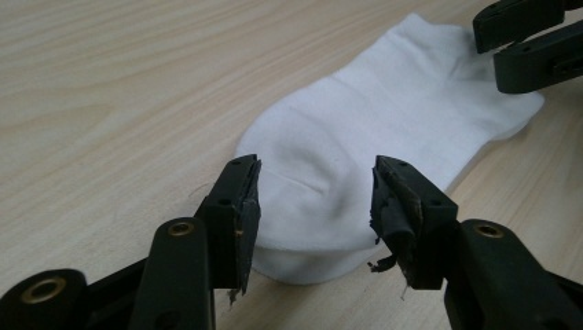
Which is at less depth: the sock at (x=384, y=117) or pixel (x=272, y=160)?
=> pixel (x=272, y=160)
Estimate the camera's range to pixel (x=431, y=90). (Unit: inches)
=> 6.7
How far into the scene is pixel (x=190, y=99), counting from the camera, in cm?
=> 14.6
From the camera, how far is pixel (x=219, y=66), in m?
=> 0.161
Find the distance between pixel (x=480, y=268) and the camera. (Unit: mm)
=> 54
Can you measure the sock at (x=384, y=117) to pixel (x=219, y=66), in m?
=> 0.092
